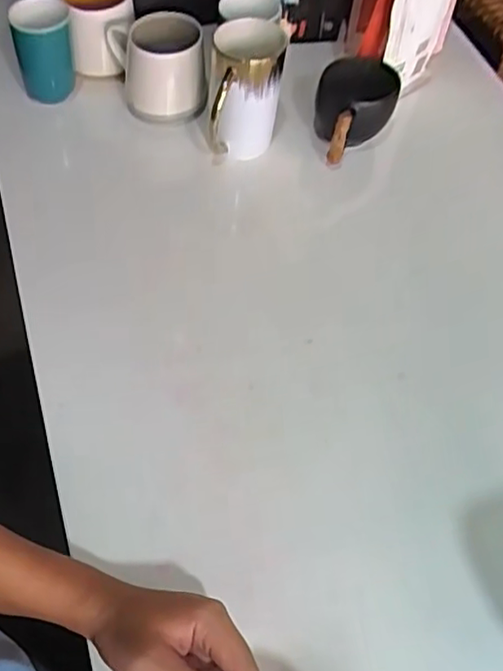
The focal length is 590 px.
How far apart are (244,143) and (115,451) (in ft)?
1.223

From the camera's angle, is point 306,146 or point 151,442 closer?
point 151,442

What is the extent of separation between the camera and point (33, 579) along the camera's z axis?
33.9 centimetres

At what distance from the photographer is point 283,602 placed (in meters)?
0.427

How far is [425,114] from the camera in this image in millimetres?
818

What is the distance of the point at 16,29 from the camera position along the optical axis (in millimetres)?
677

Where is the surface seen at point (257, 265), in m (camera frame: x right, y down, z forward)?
(0.000, -0.077, 0.807)

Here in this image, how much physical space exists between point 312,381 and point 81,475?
222 millimetres

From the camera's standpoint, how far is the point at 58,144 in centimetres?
78.5

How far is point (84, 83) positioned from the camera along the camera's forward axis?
29.91 inches

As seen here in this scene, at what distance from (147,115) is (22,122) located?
17.5 centimetres

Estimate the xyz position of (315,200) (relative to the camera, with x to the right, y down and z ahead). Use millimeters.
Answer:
(66, -144, 769)

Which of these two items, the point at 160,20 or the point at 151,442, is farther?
the point at 160,20

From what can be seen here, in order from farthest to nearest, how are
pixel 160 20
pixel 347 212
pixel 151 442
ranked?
pixel 347 212
pixel 160 20
pixel 151 442

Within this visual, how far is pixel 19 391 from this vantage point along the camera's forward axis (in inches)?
61.06

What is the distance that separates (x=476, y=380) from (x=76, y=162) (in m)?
0.545

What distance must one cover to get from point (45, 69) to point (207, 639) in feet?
2.179

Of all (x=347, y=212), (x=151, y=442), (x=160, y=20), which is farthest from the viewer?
(x=347, y=212)

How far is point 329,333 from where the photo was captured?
58.0 centimetres

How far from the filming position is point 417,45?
30.67 inches

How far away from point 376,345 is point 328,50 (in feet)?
1.495

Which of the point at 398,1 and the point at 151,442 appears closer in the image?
the point at 151,442

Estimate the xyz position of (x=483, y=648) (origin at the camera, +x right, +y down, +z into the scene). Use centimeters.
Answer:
(16.7, 22.8, 42.0)
